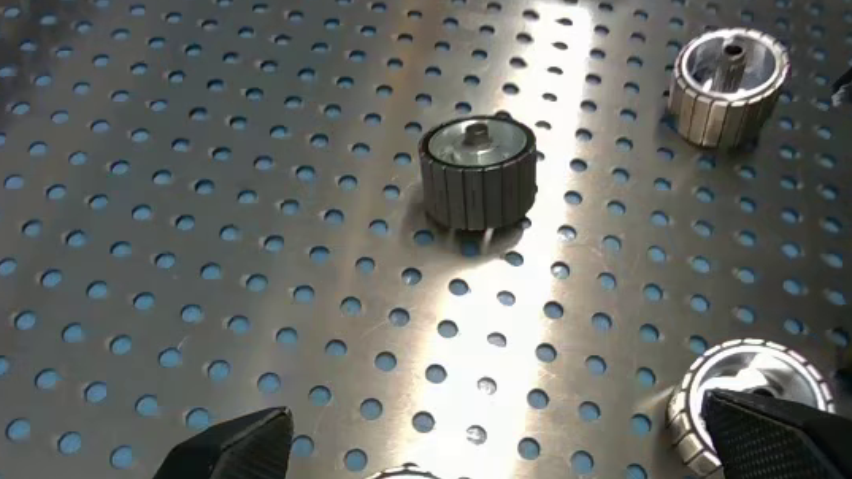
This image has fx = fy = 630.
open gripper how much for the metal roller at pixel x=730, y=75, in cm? Somewhere near 4.0 centimetres.
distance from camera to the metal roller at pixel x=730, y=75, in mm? It's roughly 236 millimetres from the lens.
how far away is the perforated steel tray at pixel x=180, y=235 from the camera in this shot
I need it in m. Roughly 0.218 metres.
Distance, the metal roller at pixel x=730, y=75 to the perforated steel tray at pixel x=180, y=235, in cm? About 21.2 centimetres apart.
